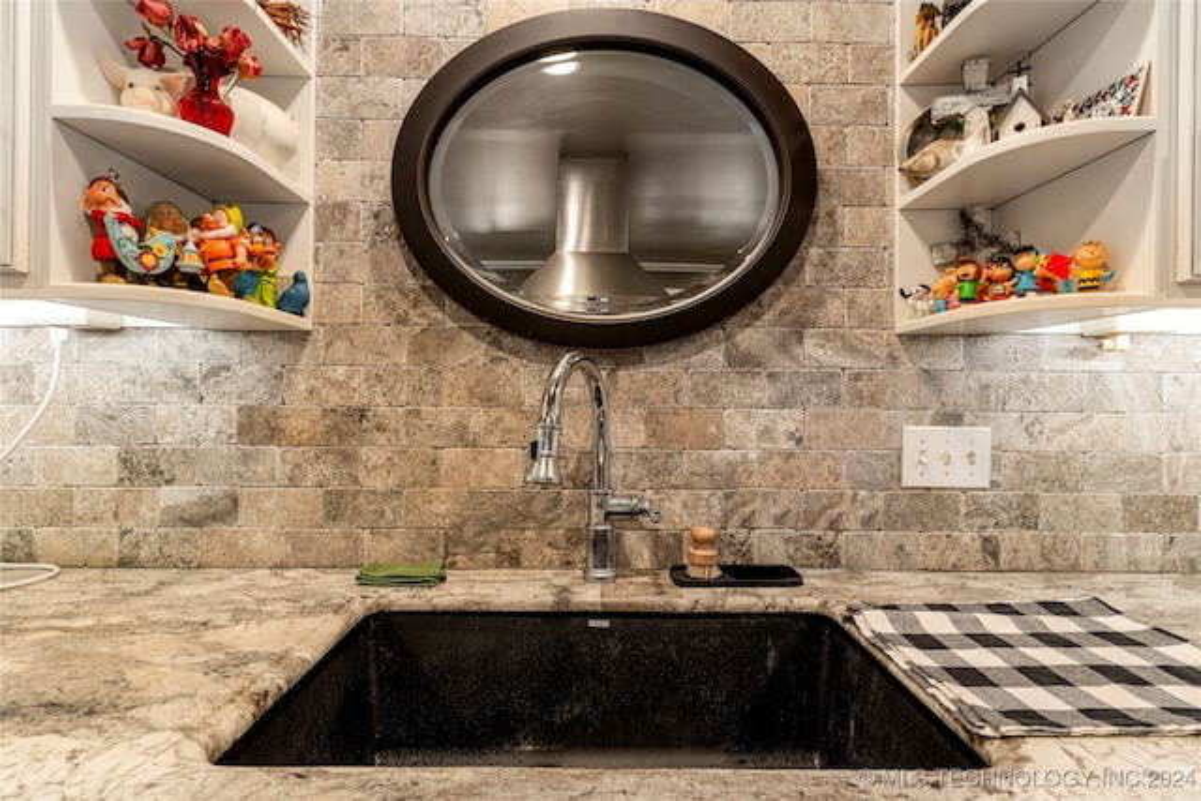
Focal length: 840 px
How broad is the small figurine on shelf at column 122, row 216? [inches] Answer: 2.9 inches.
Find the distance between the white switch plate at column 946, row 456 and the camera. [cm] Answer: 155.5 centimetres.
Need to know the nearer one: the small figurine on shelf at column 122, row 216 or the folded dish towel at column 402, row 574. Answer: The small figurine on shelf.
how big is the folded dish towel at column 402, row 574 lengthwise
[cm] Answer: 15.4 centimetres.
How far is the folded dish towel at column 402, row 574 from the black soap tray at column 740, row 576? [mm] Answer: 585 millimetres.
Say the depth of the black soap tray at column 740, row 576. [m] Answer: 1.474 metres.
